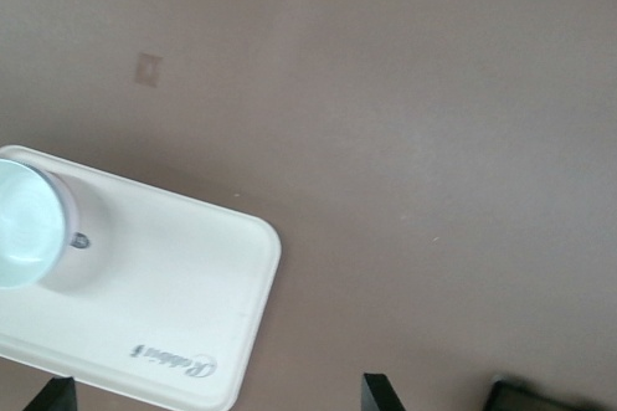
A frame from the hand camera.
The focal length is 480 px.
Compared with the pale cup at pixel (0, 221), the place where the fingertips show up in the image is lower.
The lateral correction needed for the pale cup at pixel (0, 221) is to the left.
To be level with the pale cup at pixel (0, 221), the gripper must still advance 12.3 in.
